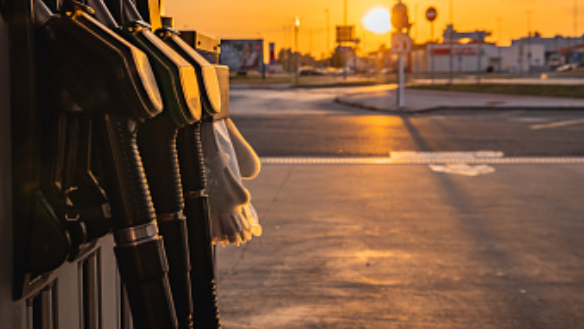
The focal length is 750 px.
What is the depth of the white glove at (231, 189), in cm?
237.1
